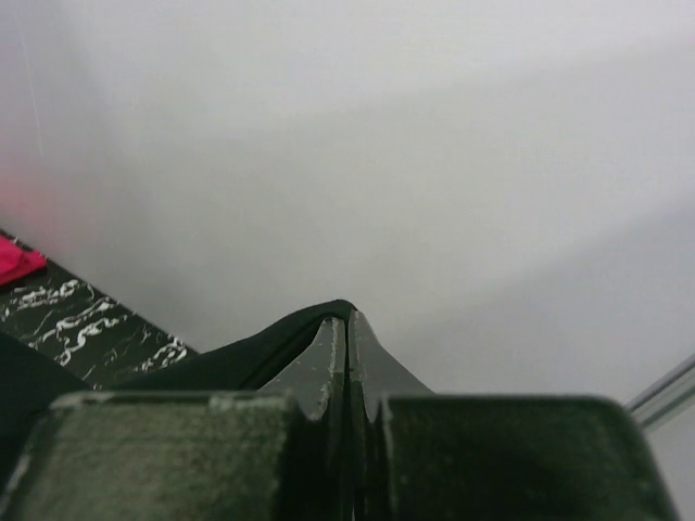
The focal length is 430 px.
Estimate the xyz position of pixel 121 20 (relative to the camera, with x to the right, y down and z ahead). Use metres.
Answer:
(-0.295, -0.313, 0.537)

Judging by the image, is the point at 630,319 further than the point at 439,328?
No

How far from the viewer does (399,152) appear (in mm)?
498

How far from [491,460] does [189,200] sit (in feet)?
2.191

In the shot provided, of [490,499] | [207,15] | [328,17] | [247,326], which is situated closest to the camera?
[490,499]

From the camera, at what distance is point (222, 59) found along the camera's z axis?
518 millimetres

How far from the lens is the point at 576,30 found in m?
0.391

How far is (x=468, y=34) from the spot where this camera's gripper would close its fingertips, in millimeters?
388

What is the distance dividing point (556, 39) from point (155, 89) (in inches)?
19.24

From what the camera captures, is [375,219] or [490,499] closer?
[490,499]

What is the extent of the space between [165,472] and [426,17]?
1.591ft

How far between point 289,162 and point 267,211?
8.4cm

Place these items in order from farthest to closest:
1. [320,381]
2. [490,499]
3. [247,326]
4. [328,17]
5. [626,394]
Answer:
[247,326], [626,394], [328,17], [320,381], [490,499]

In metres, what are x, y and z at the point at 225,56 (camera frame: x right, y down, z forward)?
(-0.154, -0.254, 0.515)

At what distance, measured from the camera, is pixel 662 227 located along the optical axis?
442 mm

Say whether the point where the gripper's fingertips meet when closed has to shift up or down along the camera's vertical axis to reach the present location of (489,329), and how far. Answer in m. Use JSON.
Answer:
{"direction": "down", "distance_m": 0.067}

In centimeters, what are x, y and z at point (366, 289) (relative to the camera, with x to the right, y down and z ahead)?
(2.1, 3.4, 60.6)

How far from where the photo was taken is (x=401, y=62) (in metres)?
0.453

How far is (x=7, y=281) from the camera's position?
755mm

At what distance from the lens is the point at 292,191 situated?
571mm

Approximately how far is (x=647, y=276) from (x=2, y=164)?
100.4 centimetres

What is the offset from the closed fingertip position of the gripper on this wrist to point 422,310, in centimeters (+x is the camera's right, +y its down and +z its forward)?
(10.1, 4.4, 44.3)

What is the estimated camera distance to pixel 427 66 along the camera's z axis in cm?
44.6

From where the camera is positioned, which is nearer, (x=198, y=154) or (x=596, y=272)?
(x=596, y=272)

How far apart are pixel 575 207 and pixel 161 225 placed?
23.38 inches

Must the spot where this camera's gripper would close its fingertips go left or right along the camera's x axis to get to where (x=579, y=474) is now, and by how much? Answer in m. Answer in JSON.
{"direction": "right", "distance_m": 0.018}

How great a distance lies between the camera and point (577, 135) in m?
0.428
